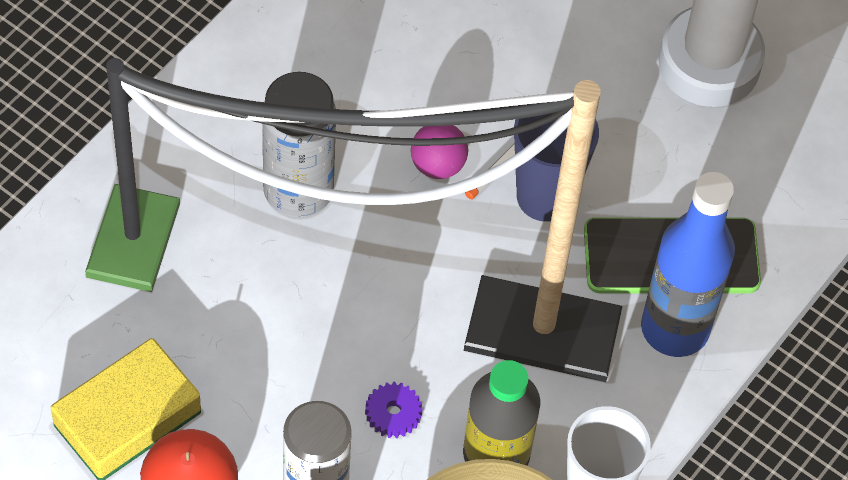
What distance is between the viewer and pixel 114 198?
7.334 ft

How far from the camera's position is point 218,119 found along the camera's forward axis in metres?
2.30

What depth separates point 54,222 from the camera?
7.343 ft

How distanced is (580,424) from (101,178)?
1.637ft

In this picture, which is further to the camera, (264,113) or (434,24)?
(434,24)

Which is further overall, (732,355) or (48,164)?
(48,164)

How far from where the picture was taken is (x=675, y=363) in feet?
7.21

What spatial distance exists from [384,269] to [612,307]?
19.9 cm

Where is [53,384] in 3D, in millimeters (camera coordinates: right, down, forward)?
(-310, 121, 2161)

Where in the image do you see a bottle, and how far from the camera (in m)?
(502, 415), 2.043 m

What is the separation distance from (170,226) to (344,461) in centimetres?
31.8

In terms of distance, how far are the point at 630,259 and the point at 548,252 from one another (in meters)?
0.18

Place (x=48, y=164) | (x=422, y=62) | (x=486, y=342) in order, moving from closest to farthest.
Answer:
1. (x=486, y=342)
2. (x=422, y=62)
3. (x=48, y=164)

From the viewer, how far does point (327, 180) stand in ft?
7.27

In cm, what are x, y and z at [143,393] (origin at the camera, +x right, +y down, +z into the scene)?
(-23.0, 12.6, 212.1)

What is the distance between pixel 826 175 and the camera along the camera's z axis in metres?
2.30

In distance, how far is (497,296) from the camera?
2.21 metres

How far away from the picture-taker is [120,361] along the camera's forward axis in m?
2.13
